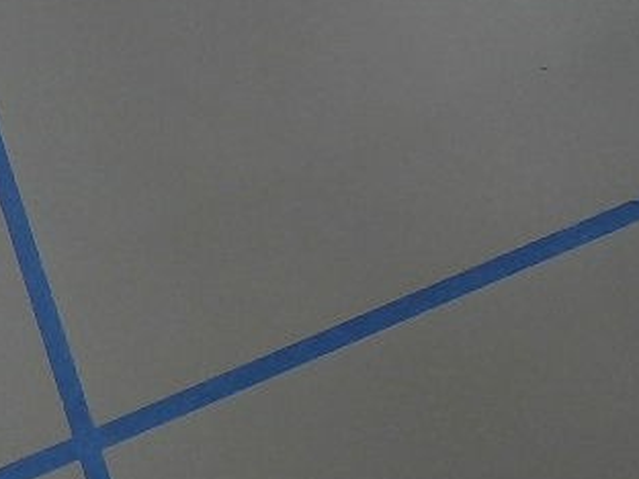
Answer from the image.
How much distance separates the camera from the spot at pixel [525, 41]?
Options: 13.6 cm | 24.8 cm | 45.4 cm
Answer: 45.4 cm
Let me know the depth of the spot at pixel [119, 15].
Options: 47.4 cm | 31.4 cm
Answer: 47.4 cm
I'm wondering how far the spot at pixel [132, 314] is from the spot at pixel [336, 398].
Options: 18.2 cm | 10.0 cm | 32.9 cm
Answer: 10.0 cm
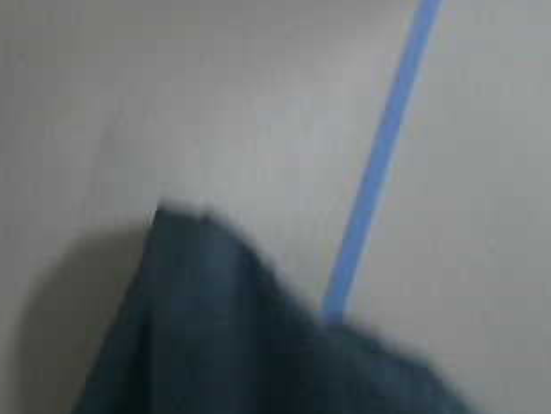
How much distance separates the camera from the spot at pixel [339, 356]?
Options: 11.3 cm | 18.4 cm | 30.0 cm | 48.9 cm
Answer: 30.0 cm
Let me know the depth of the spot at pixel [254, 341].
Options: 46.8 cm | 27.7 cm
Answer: 27.7 cm
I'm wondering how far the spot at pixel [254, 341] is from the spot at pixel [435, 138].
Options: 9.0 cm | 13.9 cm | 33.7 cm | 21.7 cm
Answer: 13.9 cm
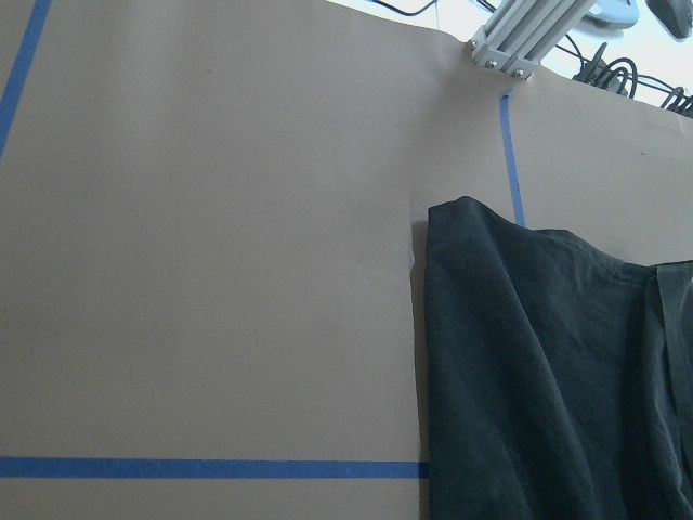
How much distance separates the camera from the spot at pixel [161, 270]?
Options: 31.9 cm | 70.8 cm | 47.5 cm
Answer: 31.9 cm
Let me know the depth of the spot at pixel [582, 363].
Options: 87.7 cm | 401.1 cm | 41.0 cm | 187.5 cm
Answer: 41.0 cm
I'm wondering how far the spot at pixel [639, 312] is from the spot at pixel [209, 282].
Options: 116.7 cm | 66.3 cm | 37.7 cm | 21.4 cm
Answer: 37.7 cm
